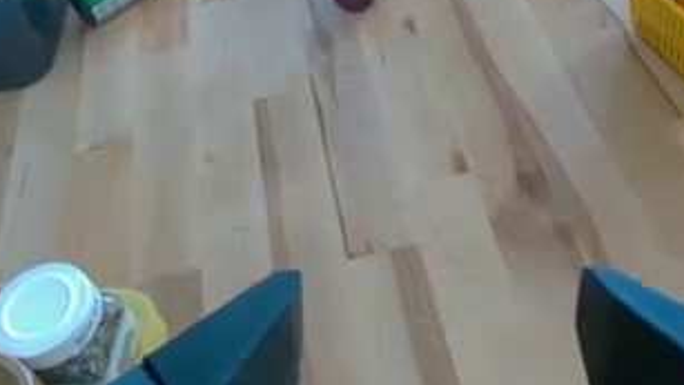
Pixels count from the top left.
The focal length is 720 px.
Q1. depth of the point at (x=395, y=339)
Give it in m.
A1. 0.395m

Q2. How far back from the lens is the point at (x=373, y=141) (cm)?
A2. 48.7cm

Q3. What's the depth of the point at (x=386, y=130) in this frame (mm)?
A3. 492mm

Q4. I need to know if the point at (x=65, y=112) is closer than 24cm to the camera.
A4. no

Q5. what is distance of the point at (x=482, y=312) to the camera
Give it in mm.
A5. 396mm

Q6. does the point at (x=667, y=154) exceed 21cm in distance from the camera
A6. yes

